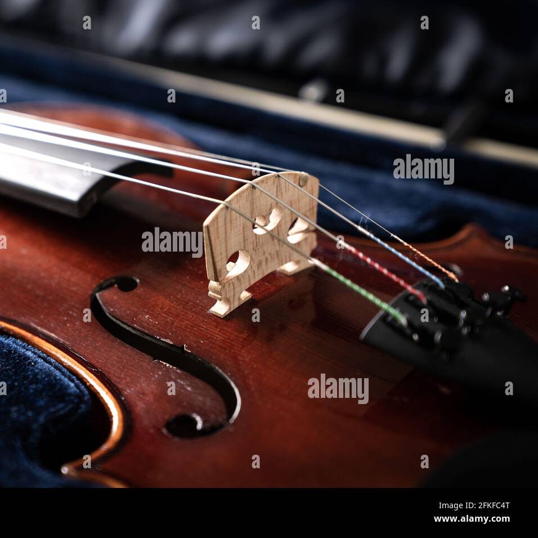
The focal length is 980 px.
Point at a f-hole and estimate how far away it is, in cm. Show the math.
Location: (171, 359)
Endpoints: (97, 286), (227, 424)
Span in the image = sqrt((227 - 97)^2 + (424 - 286)^2) = 190 px
Actual span: about 5.8 cm
Distance = focal length * actual span / span in the image = 980 * 5.8 / 190 = 29.9 cm
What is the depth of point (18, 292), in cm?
33.2
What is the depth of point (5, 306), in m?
0.328
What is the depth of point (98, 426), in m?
0.297
